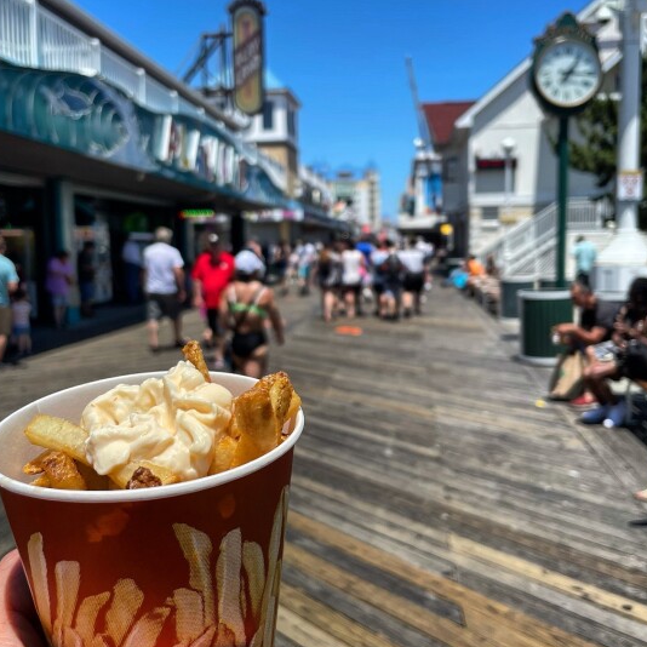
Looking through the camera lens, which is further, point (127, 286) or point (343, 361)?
point (127, 286)

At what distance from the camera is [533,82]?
9089mm

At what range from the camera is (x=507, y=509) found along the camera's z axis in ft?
12.4

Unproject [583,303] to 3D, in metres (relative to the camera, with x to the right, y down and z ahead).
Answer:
(2.53, -0.20, 5.75)

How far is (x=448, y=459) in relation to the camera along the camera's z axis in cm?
463

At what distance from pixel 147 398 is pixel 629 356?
4.70 m

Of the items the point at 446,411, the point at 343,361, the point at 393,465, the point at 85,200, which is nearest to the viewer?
the point at 393,465

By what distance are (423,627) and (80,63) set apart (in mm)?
10769

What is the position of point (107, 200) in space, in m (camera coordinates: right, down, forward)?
(-6.00, -3.41, 16.46)

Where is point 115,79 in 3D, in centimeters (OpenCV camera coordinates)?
(-395, -465, 1130)

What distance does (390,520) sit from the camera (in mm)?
3648

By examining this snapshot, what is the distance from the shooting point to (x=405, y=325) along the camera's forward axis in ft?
40.0

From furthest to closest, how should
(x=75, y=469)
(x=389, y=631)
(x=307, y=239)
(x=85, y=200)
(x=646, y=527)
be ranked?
(x=307, y=239) > (x=85, y=200) > (x=646, y=527) > (x=389, y=631) > (x=75, y=469)

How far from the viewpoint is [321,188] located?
58.7 m

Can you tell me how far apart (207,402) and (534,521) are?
125 inches

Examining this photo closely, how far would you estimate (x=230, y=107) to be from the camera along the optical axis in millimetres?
26337

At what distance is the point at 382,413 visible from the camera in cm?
588

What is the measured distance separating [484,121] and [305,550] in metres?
29.0

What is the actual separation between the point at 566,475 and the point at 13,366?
740 centimetres

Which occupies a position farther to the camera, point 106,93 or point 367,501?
point 106,93

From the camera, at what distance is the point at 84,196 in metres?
14.9

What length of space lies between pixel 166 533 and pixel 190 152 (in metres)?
13.3

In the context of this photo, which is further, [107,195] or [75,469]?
[107,195]
